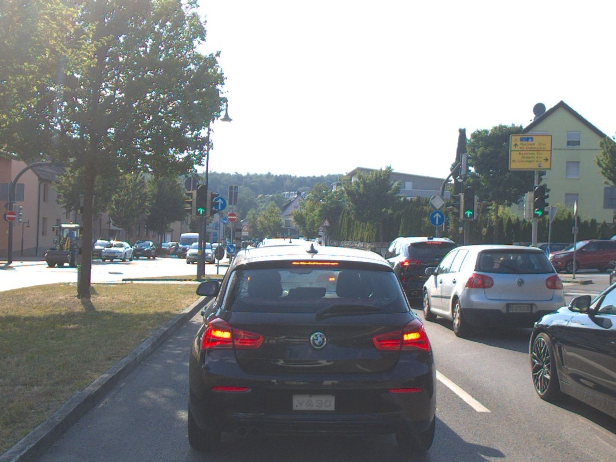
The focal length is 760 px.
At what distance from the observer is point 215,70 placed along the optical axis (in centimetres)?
1653

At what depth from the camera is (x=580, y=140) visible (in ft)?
229

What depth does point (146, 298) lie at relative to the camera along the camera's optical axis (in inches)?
730

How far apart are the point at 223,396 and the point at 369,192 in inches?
2353

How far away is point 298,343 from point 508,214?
5717 cm

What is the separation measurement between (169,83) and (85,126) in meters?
2.01

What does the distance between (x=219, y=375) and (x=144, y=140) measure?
1148 centimetres

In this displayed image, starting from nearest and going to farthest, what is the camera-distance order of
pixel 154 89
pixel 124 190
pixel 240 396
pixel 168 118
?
pixel 240 396
pixel 154 89
pixel 168 118
pixel 124 190

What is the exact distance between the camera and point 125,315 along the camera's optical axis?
1369 cm

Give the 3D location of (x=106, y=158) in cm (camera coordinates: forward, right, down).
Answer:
(1532, -409, -140)

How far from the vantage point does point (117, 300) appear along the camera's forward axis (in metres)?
17.3

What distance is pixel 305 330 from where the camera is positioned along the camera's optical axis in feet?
15.9

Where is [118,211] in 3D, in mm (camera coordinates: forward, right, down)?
(75081, -18828, -1817)

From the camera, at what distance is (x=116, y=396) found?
7.28m

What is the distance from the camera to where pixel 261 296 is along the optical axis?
5.06m

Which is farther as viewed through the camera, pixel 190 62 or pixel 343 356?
pixel 190 62

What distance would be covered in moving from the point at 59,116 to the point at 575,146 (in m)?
62.3

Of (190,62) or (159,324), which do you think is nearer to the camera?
(159,324)

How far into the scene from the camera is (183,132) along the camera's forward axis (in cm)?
1581

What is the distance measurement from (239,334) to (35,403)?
7.85 ft

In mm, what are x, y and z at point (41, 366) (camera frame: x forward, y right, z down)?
(7983, -2831, 1375)

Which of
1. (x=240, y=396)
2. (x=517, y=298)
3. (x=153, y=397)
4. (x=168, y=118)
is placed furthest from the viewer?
(x=168, y=118)

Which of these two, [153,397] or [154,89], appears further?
[154,89]
